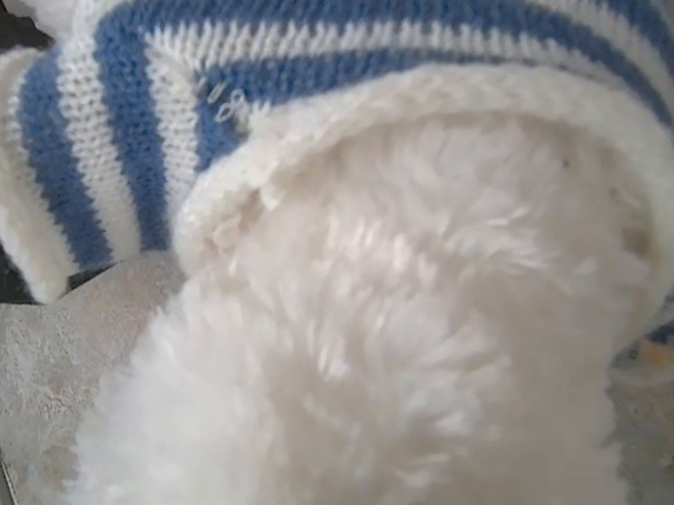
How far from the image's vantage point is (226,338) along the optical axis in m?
0.082

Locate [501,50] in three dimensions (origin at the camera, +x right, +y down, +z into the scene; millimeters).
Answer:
(22, -27, 99)

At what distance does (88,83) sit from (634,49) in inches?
3.40

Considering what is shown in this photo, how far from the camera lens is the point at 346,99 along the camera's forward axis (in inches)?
3.66

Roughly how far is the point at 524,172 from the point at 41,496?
0.351 metres

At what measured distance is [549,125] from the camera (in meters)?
0.098

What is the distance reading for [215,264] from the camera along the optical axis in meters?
0.091

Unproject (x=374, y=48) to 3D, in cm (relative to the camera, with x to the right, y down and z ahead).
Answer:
(0.4, -2.8, 9.8)

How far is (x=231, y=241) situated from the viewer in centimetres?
9.3

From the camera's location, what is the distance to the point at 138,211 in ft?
0.383

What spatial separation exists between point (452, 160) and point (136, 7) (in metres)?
0.055

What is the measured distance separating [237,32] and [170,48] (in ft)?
0.036

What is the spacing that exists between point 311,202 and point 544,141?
0.034m

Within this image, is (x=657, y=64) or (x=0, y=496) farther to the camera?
(x=0, y=496)

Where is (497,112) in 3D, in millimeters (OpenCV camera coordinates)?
(21, -18, 95)

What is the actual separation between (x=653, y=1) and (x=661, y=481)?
0.596 feet

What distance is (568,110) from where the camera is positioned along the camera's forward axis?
98 mm

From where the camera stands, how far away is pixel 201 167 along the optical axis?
0.341ft

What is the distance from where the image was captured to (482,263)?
89 mm
